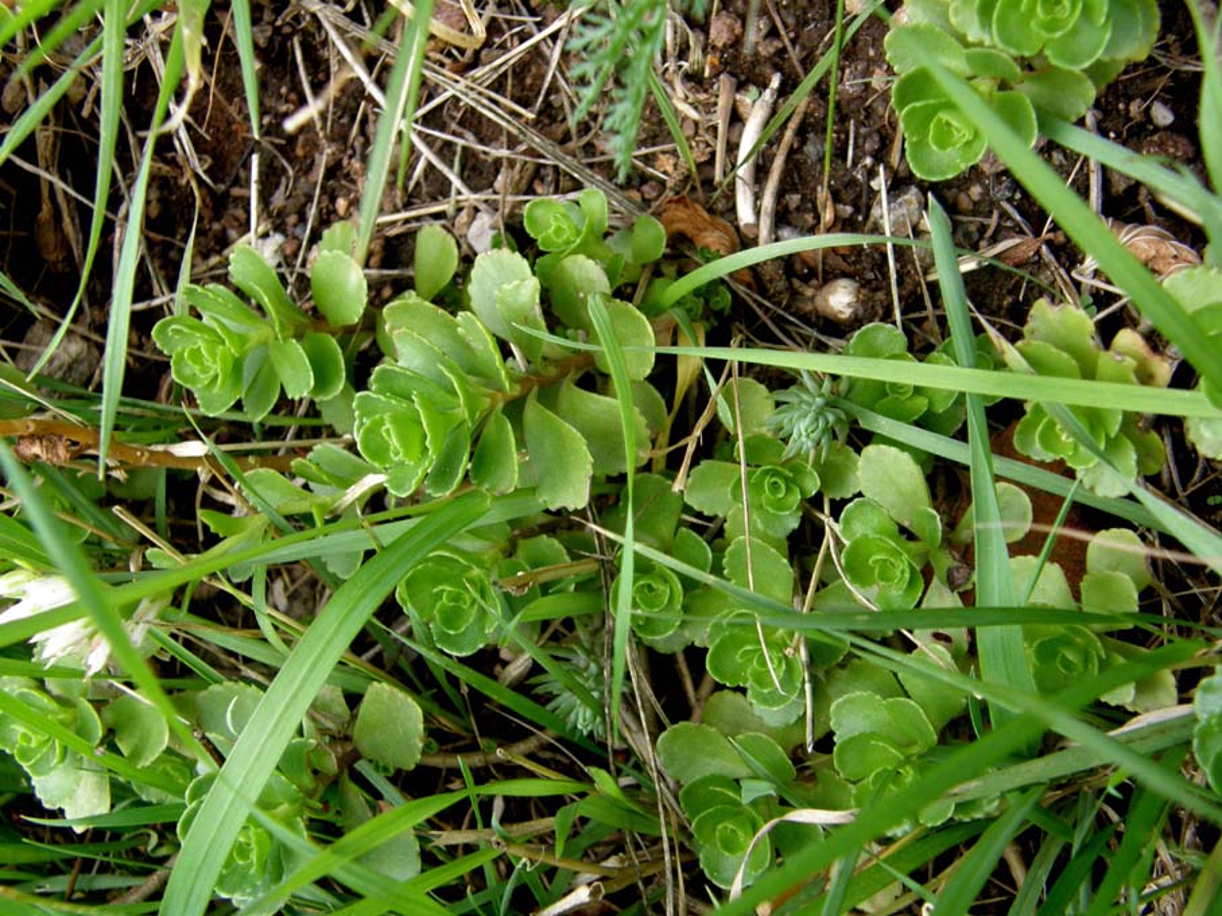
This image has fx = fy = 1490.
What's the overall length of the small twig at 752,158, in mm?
32 mm.
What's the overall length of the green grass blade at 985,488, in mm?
86 mm.
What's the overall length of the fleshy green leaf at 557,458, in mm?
22 mm.
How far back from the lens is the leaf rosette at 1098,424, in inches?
9.9 in.
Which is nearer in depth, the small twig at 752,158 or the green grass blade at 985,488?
The green grass blade.
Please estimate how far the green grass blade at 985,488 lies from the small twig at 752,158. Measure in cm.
8.7 cm.
